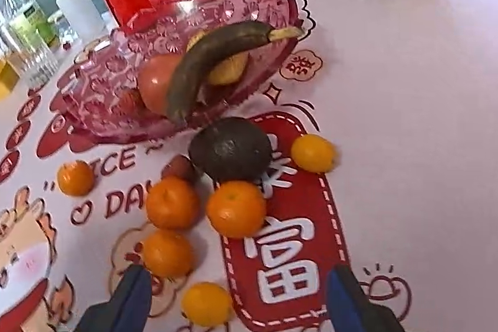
If the robot collected items in top-down order as shown in the photo, which of the small orange fruit at (235, 206) or the dark avocado would be collected earlier?
[A] the small orange fruit [B] the dark avocado
Answer:
[B] the dark avocado
Which of the dark avocado or the small orange fruit at (235, 206) has the larger y coordinate if y increases downward in the image?
[A] the small orange fruit [B] the dark avocado
Answer:
[A] the small orange fruit
